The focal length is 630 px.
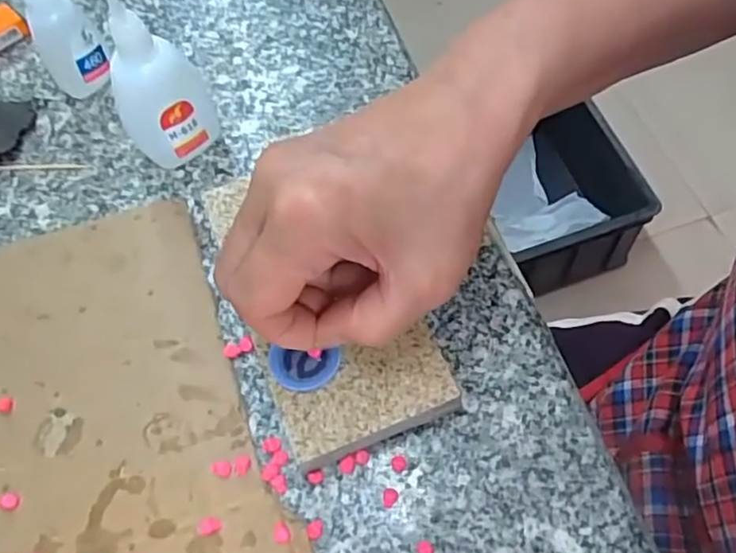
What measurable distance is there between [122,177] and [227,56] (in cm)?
10.1

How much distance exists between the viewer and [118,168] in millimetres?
359

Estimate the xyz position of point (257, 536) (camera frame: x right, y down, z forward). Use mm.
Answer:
(-45, 106, 252)

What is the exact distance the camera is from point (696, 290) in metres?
1.246

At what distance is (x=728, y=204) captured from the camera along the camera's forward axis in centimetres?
117.9

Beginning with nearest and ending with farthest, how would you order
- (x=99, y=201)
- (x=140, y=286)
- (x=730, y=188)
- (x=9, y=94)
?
(x=140, y=286) → (x=99, y=201) → (x=9, y=94) → (x=730, y=188)

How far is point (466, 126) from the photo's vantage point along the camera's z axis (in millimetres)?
222

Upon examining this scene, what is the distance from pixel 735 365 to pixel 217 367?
0.699 ft

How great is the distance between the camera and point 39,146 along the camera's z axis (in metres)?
0.371

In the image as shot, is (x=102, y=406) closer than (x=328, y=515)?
No

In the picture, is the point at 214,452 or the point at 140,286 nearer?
the point at 214,452

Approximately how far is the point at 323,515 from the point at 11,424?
14.4cm

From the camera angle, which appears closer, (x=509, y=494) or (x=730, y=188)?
(x=509, y=494)

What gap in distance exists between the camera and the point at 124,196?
34.9cm

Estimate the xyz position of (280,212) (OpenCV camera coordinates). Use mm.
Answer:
(-27, -20, 206)

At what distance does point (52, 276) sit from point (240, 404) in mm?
118

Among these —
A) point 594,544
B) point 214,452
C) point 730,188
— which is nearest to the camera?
point 594,544

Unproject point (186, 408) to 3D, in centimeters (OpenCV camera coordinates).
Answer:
(-8.0, 5.9, 28.1)

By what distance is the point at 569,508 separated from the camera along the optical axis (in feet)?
0.812

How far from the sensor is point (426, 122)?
0.223 metres

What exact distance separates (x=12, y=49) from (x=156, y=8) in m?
0.088

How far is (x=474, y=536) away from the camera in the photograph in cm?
24.5

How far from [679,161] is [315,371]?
1.093 m
